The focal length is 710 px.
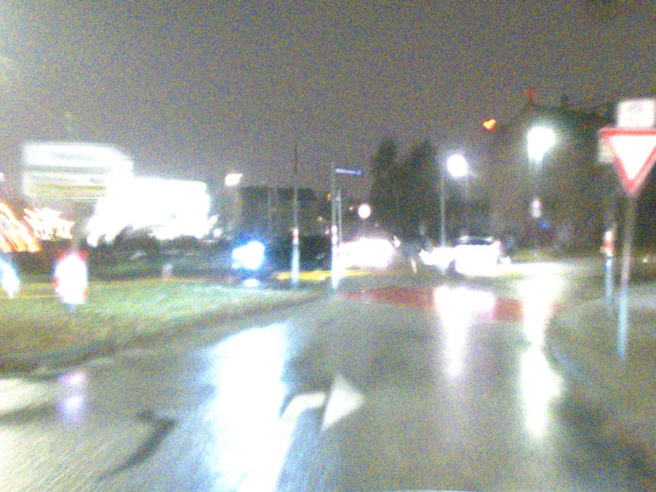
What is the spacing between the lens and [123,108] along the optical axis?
12.6m

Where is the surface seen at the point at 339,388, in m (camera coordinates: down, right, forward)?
(1.40, 0.12, 7.32)

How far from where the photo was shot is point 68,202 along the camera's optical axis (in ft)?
41.7

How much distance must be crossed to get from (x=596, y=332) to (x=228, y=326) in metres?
6.10

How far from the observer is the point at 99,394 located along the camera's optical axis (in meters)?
7.15

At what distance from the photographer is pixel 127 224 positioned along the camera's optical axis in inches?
501

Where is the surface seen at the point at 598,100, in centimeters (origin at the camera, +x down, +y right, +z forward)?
(-171, 334, 863)

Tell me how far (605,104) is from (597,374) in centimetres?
326

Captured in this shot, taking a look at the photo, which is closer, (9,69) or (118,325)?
(118,325)

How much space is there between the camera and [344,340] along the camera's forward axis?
1063cm

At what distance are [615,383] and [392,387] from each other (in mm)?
2185

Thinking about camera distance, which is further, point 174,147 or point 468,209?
point 468,209

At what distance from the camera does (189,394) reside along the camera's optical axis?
7118 millimetres

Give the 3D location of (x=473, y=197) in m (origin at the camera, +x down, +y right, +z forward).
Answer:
(-1.91, 6.03, 29.26)

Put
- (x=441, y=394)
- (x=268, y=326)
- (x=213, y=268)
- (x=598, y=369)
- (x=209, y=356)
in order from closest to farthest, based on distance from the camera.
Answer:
(x=441, y=394) < (x=598, y=369) < (x=209, y=356) < (x=268, y=326) < (x=213, y=268)

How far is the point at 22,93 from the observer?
1236 centimetres

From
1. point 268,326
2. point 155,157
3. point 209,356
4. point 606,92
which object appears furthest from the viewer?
point 155,157

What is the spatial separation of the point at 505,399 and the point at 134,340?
18.7 ft

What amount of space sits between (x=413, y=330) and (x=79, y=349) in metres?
5.31

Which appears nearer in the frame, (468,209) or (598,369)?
(598,369)

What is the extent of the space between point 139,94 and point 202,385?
6831 mm

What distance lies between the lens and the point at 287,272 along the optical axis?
2790 centimetres

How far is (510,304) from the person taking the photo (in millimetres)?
28636
